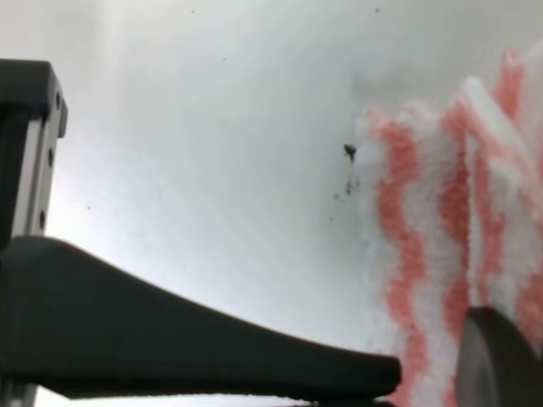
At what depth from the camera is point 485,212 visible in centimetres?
12.9

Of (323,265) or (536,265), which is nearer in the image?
(536,265)

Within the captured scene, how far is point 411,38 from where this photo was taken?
135 mm

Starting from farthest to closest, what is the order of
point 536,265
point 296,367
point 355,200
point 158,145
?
1. point 158,145
2. point 355,200
3. point 536,265
4. point 296,367

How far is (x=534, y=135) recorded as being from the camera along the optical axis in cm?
12.9

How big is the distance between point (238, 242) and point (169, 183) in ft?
0.089

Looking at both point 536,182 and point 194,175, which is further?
point 194,175

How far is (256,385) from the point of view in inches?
3.51

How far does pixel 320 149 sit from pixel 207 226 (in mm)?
40

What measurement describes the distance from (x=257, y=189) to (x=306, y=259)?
22 millimetres

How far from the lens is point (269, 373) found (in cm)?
8.9

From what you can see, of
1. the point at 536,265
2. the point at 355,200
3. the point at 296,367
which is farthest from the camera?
the point at 355,200

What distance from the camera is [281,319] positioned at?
15.9 cm

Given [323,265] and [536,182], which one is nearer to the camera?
[536,182]

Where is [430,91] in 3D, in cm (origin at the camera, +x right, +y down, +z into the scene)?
(3.5, -2.4, 13.5)

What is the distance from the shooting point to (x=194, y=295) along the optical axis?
0.567 feet

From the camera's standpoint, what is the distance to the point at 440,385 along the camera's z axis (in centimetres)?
12.9

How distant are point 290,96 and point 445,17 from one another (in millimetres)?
40

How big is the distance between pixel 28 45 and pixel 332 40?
0.100 metres

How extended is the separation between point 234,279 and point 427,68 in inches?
2.90

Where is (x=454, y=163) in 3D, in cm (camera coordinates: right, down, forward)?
(3.8, -0.8, 12.8)

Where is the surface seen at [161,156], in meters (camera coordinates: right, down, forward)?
(-0.031, -0.013, 0.172)

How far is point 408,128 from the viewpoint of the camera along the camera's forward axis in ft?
0.434
